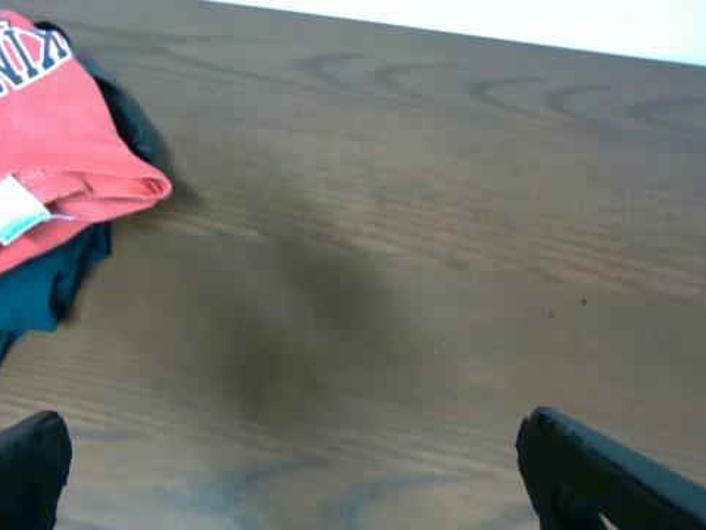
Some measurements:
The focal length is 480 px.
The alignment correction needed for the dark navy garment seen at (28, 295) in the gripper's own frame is 195 millimetres left and 99 millimetres down.
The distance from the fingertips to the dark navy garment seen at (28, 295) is 317 millimetres.
